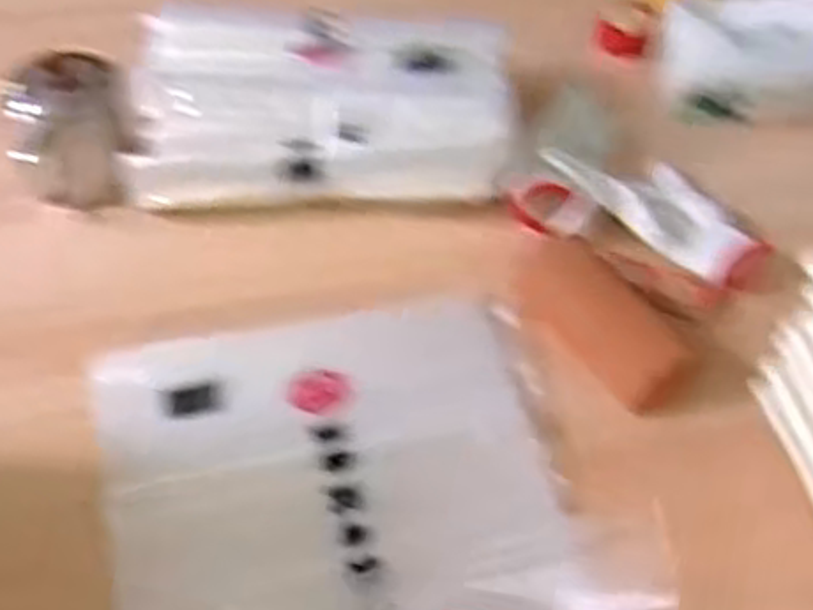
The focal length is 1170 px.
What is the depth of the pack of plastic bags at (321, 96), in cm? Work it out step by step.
Opposite edges: (134, 108), (520, 108)
Actual span: about 31.3 cm
Span in pixels = 520 - 134 = 386 px
Distance = focal length * actual span / span in pixels = 1170 * 31.3 / 386 = 94.9 cm
